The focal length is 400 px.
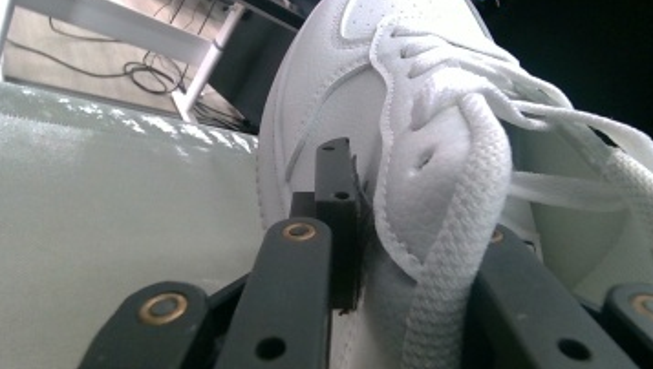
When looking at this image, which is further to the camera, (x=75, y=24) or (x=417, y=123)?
(x=75, y=24)

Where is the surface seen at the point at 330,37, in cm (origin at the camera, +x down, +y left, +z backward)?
(-5.9, -0.2, -15.8)

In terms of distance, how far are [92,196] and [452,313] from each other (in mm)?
238

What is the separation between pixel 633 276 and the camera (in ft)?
0.302

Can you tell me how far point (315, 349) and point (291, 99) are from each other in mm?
126

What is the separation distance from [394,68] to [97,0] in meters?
1.748

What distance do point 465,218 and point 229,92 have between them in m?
2.129

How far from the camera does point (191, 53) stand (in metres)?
1.817

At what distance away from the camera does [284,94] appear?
16.9 centimetres

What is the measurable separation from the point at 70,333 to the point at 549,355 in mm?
198

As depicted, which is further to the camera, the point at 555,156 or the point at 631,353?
the point at 555,156

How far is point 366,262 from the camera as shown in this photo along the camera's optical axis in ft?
0.287

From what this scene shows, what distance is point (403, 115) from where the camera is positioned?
99 millimetres

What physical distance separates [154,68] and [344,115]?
7.485 feet

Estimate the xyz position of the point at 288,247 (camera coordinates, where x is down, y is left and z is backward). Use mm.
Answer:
(11, 7, -71)

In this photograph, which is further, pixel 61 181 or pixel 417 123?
pixel 61 181

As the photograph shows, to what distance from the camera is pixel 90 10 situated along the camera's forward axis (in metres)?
1.504

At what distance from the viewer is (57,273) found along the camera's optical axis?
197 millimetres

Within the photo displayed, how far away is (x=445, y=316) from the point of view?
0.222 feet

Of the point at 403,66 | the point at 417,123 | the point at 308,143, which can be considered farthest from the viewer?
the point at 308,143

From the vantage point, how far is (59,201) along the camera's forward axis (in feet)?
0.742

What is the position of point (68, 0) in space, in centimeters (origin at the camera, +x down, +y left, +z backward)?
(-66.0, 92.4, -144.7)

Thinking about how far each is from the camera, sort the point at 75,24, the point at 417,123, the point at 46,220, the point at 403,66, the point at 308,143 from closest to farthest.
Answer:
the point at 417,123, the point at 403,66, the point at 308,143, the point at 46,220, the point at 75,24
